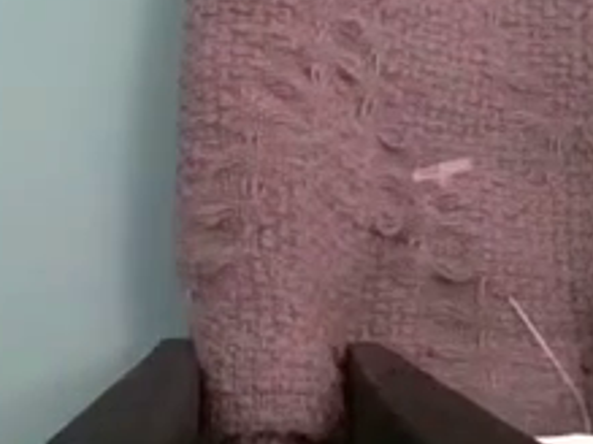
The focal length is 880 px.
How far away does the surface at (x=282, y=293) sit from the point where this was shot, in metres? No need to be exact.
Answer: Approximately 0.11 metres.
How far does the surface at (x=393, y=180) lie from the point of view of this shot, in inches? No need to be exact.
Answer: Approximately 5 inches.
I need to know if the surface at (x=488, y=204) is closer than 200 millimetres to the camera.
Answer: Yes.
